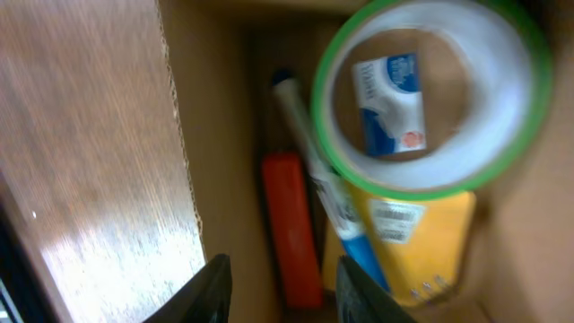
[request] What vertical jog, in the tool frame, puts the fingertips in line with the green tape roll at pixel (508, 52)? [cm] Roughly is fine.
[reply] 6cm up
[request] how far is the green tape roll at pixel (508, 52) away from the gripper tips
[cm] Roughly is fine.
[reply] About 12cm
